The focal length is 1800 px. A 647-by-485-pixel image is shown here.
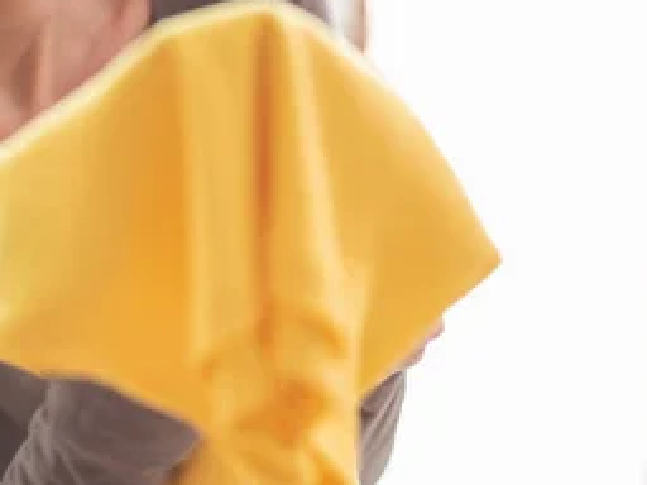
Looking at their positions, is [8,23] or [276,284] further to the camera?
[8,23]

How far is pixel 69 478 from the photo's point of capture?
824 mm

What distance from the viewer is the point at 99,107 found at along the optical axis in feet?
2.05

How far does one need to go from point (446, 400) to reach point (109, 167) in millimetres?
653

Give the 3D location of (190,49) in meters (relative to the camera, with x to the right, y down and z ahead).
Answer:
(-0.05, -0.07, 0.63)

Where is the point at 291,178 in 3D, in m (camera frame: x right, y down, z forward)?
(-0.01, -0.02, 0.62)

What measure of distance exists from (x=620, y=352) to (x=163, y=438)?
1.89 feet

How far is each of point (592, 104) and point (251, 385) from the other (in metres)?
1.80

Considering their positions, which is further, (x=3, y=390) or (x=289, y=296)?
(x=3, y=390)

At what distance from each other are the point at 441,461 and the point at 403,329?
19.1 inches

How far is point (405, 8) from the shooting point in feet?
7.77

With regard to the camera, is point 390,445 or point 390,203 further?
point 390,445

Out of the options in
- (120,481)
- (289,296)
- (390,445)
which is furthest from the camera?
(390,445)

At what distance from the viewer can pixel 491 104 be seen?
7.79 ft

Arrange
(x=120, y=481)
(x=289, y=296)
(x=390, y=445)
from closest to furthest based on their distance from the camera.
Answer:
(x=289, y=296) < (x=120, y=481) < (x=390, y=445)

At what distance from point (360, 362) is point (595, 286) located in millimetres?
1440

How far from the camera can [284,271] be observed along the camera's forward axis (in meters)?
0.60

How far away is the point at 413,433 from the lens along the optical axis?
1186 millimetres

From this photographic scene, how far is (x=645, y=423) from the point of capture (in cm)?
116

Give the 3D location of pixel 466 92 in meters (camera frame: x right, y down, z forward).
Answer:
(0.19, -0.20, 2.38)

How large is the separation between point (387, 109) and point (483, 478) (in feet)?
1.59

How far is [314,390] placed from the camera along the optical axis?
0.59m

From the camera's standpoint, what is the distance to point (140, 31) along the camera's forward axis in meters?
1.16
